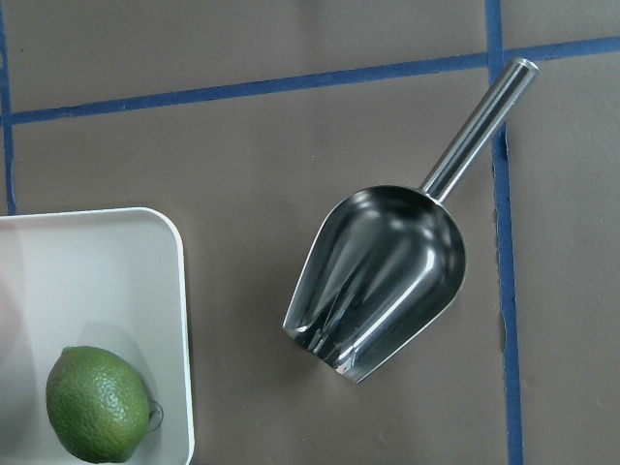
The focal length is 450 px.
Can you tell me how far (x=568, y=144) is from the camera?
308 millimetres

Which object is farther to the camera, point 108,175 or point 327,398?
point 108,175

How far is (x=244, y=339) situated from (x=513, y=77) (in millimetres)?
264

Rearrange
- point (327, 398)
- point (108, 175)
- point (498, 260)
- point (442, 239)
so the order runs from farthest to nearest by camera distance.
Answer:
point (108, 175), point (327, 398), point (498, 260), point (442, 239)

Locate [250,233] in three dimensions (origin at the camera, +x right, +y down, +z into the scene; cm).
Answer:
(-4.7, 0.2, 35.2)

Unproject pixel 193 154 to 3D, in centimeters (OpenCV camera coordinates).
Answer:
(-9.4, -6.1, 35.9)

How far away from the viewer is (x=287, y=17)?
0.34 meters

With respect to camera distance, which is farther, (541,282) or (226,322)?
(226,322)

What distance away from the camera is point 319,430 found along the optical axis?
0.35 metres

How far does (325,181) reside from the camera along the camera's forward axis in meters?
0.34

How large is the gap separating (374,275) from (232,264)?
0.385ft

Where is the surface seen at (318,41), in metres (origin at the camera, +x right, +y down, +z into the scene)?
(0.006, -0.143, 0.337)

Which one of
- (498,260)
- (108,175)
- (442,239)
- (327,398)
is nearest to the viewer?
(442,239)

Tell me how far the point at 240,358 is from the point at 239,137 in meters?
0.18

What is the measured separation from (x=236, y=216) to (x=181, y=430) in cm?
17.9

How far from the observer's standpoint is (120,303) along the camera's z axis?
0.37 meters

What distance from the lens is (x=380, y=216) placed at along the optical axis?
0.974 feet

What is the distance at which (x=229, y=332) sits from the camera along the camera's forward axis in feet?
1.18

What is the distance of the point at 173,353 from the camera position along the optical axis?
0.36 m

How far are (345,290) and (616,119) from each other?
217 mm

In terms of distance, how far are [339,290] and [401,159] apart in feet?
0.35

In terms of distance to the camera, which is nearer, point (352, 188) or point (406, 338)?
point (406, 338)

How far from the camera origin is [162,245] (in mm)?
360
